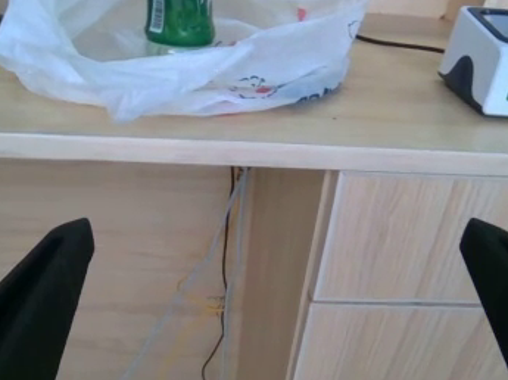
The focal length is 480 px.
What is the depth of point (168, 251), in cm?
92.4
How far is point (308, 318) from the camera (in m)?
0.423
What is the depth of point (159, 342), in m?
1.073
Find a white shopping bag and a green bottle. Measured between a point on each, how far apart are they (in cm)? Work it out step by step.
White shopping bag: at (256, 53), depth ≈ 34.1 cm
Green bottle: at (178, 28), depth ≈ 42.9 cm
Gap in the image plane ≈ 8.9 cm
Depth gap = 42.9 − 34.1 = 8.8 cm
Total distance = √(gap in the image plane² + depth gap²) = √(8.9² + 8.8²) = 12.5 cm
